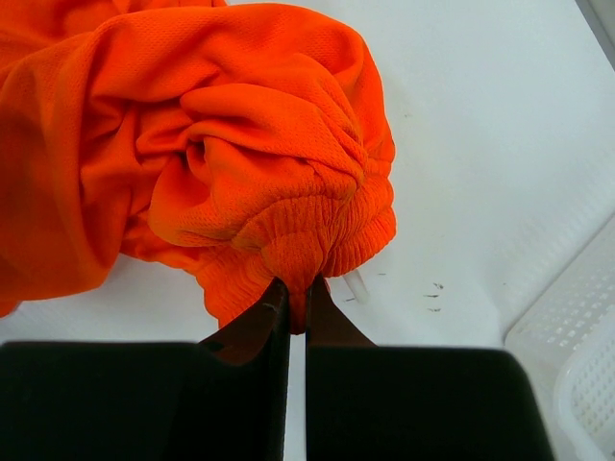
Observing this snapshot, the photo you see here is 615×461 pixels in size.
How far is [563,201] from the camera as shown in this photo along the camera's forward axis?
0.379 meters

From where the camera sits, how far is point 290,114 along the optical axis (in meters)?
0.148

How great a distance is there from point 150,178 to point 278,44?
0.102 meters

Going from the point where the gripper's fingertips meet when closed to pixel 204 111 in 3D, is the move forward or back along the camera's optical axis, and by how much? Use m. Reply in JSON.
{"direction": "forward", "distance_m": 0.033}

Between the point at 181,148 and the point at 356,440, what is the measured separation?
0.199 m

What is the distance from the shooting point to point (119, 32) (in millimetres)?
181

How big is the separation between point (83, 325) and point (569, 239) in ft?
1.475

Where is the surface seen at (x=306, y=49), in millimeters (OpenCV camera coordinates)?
(-5, -88, 185)

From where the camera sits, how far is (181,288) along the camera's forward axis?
29.0cm

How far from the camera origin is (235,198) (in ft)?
0.477

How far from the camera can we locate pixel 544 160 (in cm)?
36.8

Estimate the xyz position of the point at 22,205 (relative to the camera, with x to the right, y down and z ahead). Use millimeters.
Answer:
(-166, -13, 210)

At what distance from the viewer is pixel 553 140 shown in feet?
1.209

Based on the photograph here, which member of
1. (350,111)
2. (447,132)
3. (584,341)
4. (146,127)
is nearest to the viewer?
(350,111)

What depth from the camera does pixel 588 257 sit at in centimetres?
36.4

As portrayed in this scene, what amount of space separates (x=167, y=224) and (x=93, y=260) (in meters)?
0.095

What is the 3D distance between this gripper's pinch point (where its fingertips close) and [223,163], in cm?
5.7

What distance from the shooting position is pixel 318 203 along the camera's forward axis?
14.3 centimetres

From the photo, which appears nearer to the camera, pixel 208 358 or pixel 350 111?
pixel 208 358

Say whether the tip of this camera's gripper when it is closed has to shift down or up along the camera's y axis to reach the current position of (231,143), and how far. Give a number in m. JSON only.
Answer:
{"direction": "up", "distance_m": 0.056}

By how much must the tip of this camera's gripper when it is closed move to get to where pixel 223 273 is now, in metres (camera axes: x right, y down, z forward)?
(-0.039, 0.003, 0.032)

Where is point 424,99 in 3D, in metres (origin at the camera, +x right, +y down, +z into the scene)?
(0.095, -0.112, 0.328)

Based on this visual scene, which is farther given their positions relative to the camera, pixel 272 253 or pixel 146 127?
pixel 146 127

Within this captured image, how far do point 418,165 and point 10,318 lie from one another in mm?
335

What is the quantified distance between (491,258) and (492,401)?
36.6 centimetres

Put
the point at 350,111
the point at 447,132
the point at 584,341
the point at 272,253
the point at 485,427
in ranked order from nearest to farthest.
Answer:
the point at 485,427 < the point at 272,253 < the point at 350,111 < the point at 584,341 < the point at 447,132
